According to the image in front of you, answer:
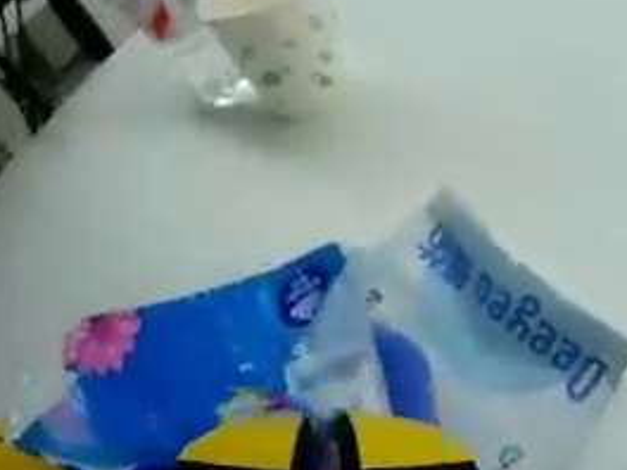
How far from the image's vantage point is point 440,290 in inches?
7.24

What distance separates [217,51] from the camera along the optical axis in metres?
0.293

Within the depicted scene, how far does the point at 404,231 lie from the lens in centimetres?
20.2

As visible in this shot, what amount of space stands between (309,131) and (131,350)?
0.535 ft

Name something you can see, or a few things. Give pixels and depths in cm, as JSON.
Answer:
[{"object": "packet", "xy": [243, 378], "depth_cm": 14.3}]

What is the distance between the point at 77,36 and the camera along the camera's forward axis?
595 mm

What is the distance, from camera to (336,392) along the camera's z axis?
4.75 inches

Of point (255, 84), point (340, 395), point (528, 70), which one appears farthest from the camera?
point (255, 84)

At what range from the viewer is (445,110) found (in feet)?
0.819

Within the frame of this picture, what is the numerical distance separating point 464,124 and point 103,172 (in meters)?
0.256

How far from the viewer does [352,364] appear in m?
0.123

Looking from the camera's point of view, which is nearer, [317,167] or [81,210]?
[317,167]

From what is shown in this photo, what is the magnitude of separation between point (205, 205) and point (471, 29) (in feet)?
0.627

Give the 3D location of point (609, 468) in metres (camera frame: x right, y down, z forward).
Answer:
(0.096, 0.080, 0.132)

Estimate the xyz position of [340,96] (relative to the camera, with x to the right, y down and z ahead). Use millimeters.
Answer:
(16, -82, 289)

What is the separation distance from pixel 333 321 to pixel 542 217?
0.112 m

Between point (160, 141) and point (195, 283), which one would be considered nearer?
point (195, 283)

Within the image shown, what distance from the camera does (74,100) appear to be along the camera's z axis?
45.8 cm
